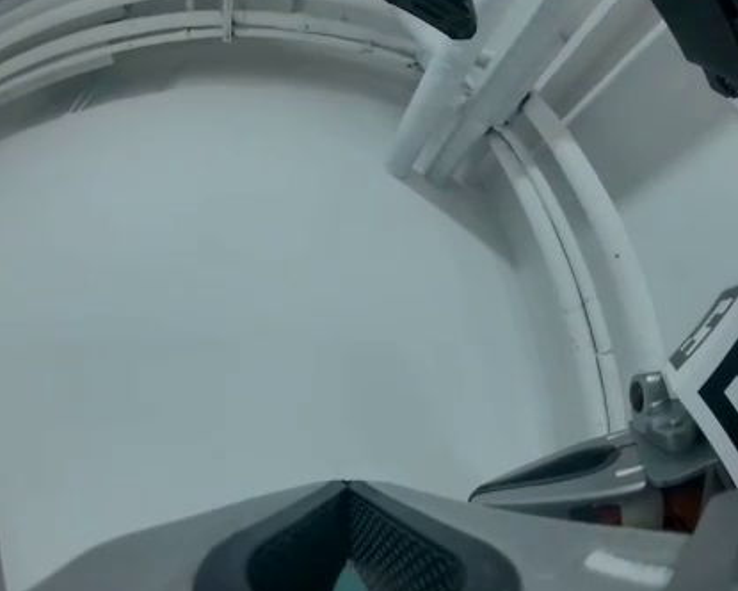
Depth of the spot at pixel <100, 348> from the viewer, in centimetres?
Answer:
49.9
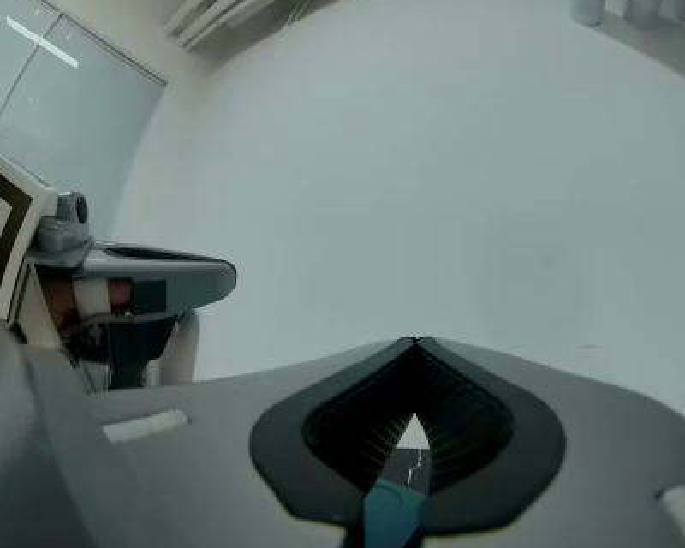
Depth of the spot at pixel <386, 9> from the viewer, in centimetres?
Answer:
77.3
